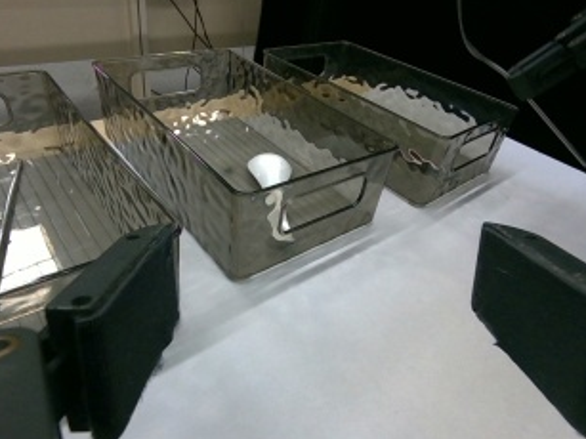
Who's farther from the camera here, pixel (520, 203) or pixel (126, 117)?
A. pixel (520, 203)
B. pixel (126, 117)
A. pixel (520, 203)
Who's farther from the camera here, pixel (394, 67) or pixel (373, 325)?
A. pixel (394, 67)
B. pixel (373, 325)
A. pixel (394, 67)
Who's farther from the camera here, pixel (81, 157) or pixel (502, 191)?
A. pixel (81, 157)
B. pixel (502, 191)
B. pixel (502, 191)
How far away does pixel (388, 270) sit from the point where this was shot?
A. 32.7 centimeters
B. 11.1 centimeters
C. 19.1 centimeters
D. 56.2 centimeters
A. 32.7 centimeters
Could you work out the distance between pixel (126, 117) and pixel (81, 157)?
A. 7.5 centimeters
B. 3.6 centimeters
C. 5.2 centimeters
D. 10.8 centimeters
C. 5.2 centimeters
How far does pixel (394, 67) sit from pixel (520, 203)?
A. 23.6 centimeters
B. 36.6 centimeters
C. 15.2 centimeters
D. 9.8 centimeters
A. 23.6 centimeters
